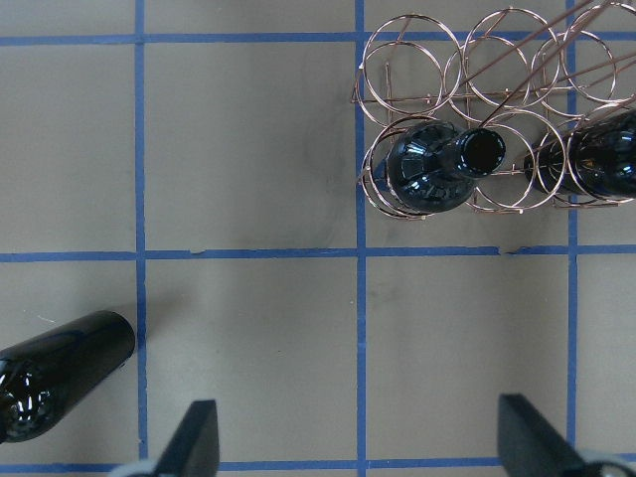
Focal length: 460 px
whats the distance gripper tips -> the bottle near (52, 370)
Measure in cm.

Something like 29.2 centimetres.

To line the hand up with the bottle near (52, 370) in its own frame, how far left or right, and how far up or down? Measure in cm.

It's 21.7 centimetres left and 5.9 centimetres down in the gripper's frame.

